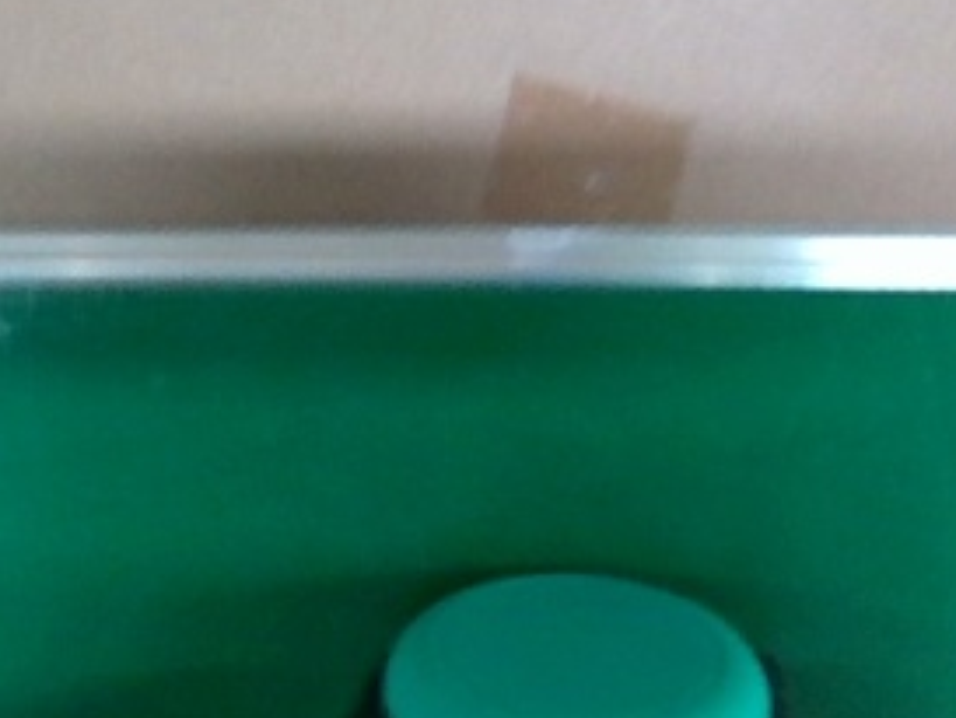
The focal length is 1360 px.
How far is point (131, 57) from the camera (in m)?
0.209
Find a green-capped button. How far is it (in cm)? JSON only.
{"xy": [548, 691], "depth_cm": 13.3}
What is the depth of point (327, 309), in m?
0.149
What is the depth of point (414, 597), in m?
0.156
